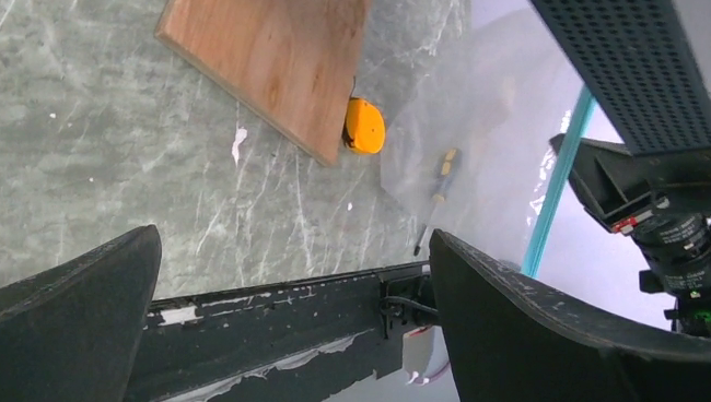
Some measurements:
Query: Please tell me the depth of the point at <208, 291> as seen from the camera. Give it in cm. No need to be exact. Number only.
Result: 36
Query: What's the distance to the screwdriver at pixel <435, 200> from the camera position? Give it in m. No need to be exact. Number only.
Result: 0.73
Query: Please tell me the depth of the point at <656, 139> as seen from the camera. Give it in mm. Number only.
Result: 264
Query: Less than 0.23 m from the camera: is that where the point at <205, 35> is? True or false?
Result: False.
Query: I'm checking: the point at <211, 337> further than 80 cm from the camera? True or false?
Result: False.
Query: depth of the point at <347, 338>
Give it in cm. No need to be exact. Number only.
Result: 51
